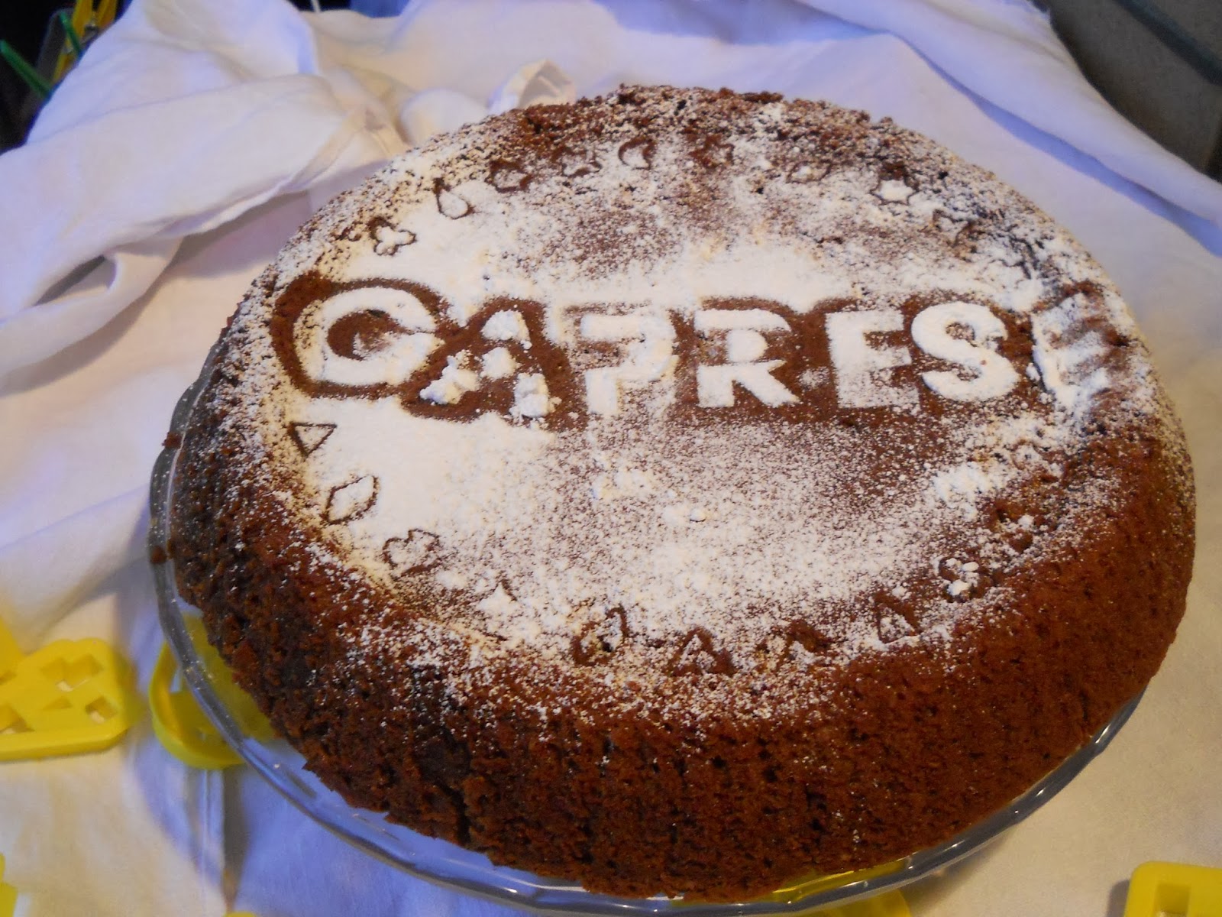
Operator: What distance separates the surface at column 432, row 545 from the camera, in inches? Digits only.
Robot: 16.9
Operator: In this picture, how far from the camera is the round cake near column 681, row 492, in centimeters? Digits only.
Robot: 43.8
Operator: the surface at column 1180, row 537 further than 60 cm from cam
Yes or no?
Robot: no
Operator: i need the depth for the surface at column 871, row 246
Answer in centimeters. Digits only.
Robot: 50.2
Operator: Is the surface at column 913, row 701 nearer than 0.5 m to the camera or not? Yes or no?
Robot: yes
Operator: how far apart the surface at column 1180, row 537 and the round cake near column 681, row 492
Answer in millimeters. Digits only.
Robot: 133
